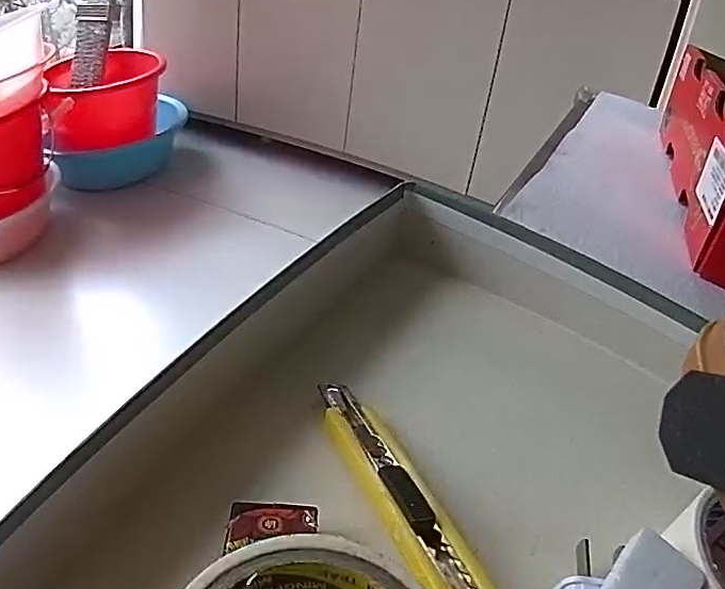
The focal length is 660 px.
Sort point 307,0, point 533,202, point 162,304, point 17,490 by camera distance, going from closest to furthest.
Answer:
point 533,202 < point 17,490 < point 162,304 < point 307,0

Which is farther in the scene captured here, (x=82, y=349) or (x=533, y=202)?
(x=82, y=349)

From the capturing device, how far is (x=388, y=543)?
17.3 centimetres

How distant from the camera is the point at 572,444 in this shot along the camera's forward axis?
0.706 feet

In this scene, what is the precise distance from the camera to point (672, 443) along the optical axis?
10.5cm

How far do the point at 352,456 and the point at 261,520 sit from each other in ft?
0.11

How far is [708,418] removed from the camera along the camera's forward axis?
0.10 meters

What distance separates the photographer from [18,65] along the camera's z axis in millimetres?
962

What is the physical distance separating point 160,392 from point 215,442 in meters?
0.03

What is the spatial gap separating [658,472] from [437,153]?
1.16m

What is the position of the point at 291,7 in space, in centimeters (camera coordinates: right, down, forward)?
(-13.1, -60.9, 127.6)

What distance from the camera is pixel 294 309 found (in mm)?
224

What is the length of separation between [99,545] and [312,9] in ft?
4.22

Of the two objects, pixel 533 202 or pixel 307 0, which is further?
pixel 307 0

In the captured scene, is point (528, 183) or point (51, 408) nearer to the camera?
point (528, 183)

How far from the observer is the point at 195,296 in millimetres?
1092

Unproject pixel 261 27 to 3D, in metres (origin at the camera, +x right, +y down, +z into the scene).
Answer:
(-0.200, -0.593, 1.335)

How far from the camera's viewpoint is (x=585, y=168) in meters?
0.42

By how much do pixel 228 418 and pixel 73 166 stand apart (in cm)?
125.5

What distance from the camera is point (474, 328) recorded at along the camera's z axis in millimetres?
256

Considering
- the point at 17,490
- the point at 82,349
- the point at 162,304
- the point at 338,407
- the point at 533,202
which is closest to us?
the point at 338,407

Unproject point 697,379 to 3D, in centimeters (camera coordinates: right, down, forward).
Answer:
(5.8, 1.1, 10.2)

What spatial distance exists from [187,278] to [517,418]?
38.51 inches
